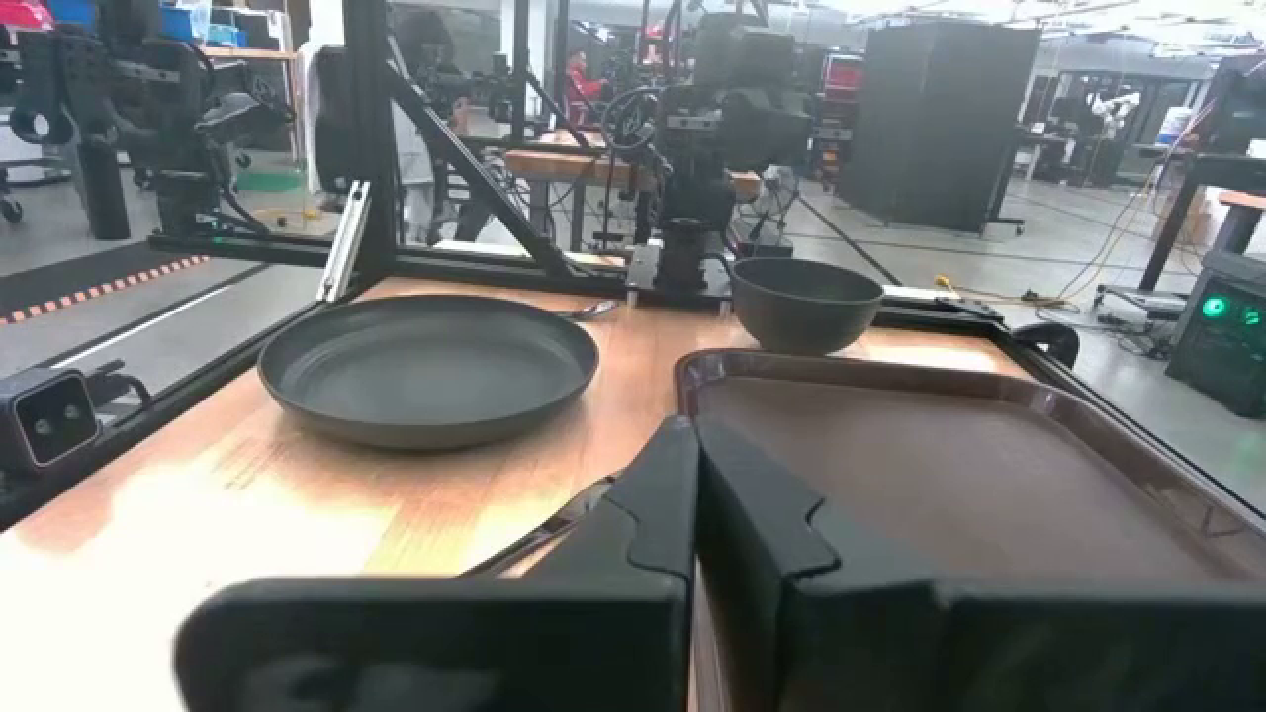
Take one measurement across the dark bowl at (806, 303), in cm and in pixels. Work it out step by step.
Real size ~ 12.8 cm
Edges: (733, 299), (872, 315)
Size in pixels = sqrt((872 - 733)**2 + (315 - 299)**2) = 140 px
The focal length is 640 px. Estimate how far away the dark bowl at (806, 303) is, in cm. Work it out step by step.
Distance from the camera = focal length * real size / size in pixels = 640 * 12.8 / 140 = 58.5 cm
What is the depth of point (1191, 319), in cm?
284.9
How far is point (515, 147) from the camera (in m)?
2.04
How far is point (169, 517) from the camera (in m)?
0.34
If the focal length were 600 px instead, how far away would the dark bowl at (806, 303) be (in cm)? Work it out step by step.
Distance from the camera = focal length * real size / size in pixels = 600 * 12.8 / 140 = 54.9 cm
